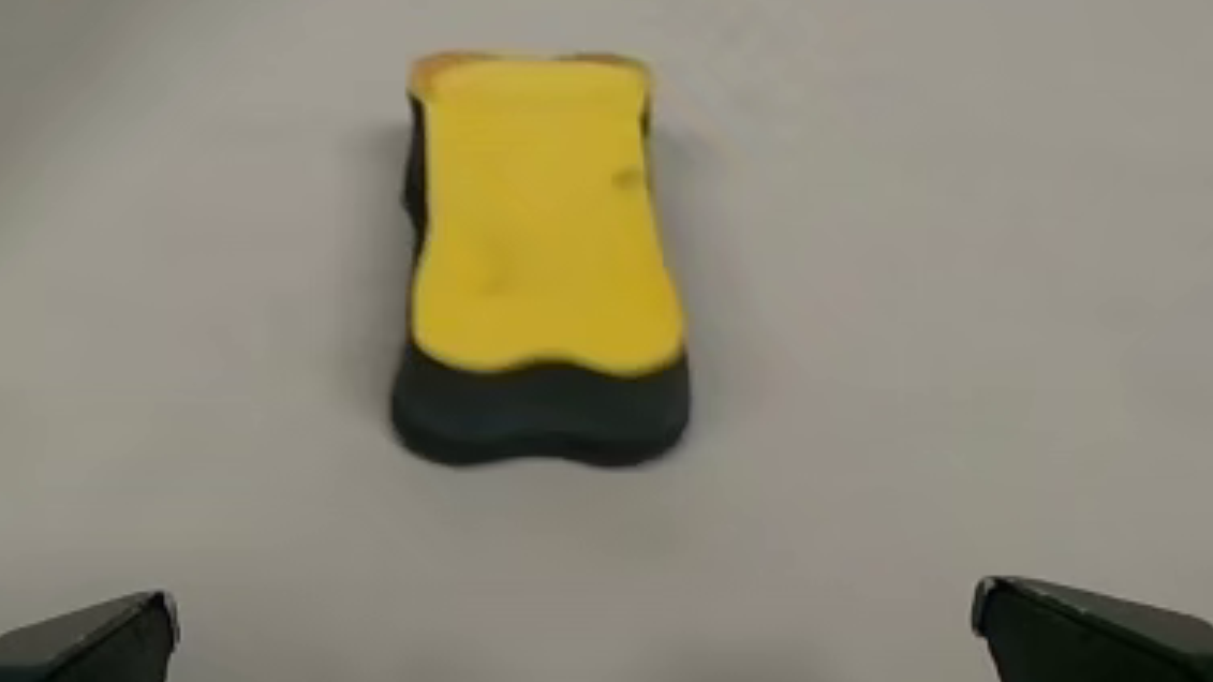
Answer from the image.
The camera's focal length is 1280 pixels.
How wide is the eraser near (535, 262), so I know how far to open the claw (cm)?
Probably around 3.3 cm.

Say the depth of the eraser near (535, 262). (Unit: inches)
It's 6.6 in away.

